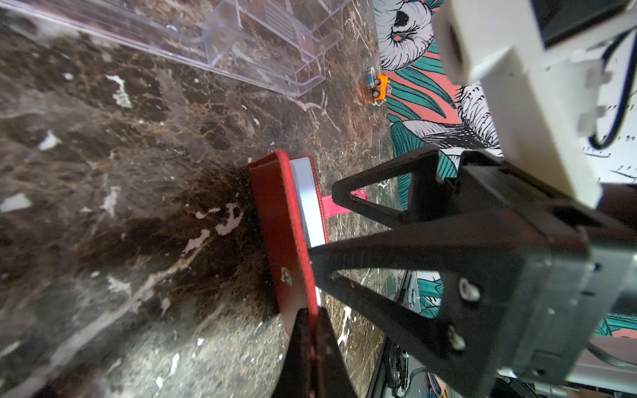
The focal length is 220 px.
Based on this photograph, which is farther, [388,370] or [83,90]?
[388,370]

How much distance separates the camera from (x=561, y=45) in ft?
0.24

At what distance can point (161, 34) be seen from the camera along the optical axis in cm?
11.1

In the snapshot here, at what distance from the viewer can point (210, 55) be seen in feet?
0.43

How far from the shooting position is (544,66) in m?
0.08

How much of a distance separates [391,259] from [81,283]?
0.11 metres

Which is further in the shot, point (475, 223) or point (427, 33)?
point (427, 33)

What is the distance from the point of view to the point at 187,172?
115mm

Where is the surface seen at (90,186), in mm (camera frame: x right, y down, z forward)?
(-83, -2, 83)

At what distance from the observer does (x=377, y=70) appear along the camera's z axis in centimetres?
53.2

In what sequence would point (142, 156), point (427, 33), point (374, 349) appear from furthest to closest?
1. point (427, 33)
2. point (374, 349)
3. point (142, 156)

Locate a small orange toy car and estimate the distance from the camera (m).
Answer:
(379, 86), 0.460 m

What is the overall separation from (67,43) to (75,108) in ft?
0.07

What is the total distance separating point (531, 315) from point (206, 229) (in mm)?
134

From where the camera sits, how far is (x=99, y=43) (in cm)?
8.9

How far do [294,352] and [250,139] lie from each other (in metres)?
0.12

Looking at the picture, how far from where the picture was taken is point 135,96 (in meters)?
0.10

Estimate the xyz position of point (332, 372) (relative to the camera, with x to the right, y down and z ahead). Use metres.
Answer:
(0.006, 0.047, 0.062)
